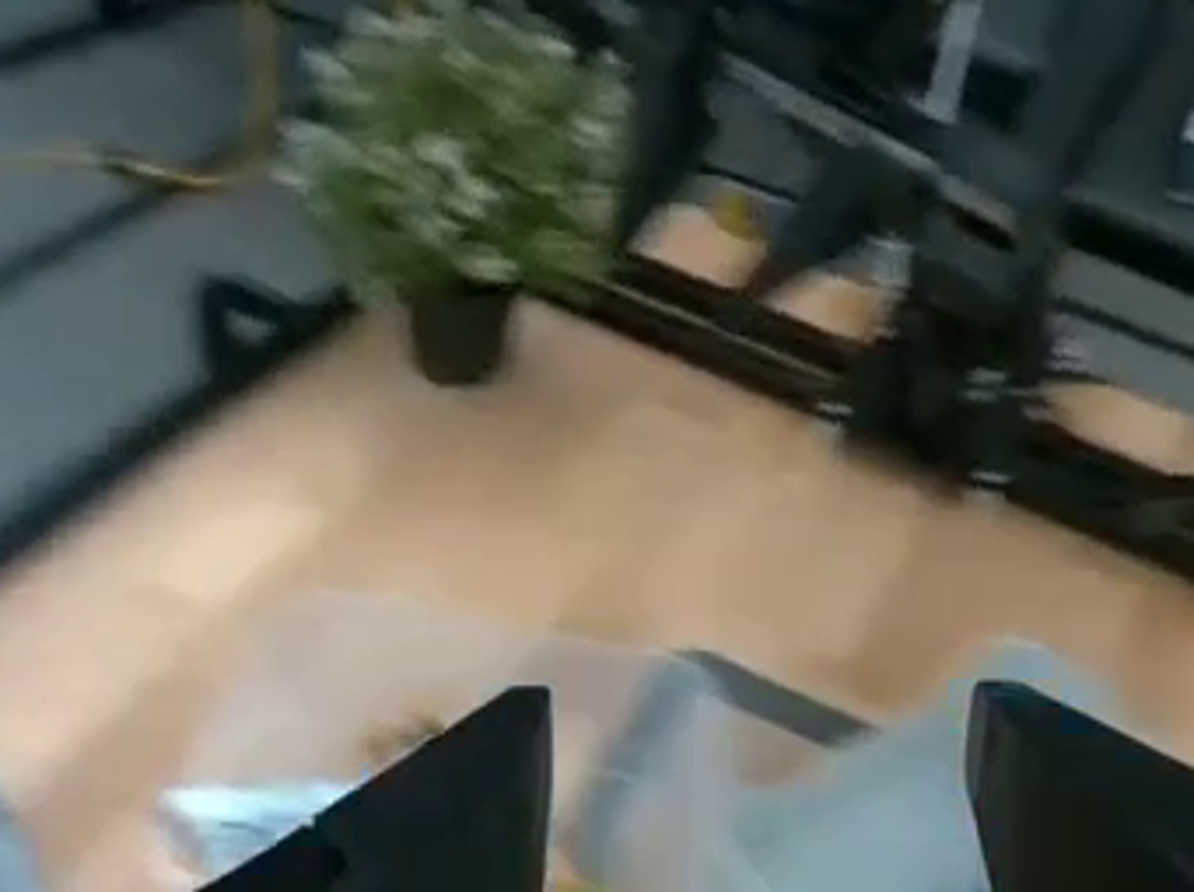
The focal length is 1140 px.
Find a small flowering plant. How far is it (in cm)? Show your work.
Pixel: (453, 162)
Opposite edges: (433, 292), (472, 8)
Apparent span = √((472 − 433)² + (292 − 8)²) = 287 px
Physical span ≈ 15.1 cm
Depth = focal length × physical span / apparent span = 1140 × 15.1 / 287 = 60.0 cm
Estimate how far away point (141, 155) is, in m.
2.557
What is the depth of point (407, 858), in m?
0.069
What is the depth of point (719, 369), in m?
0.779
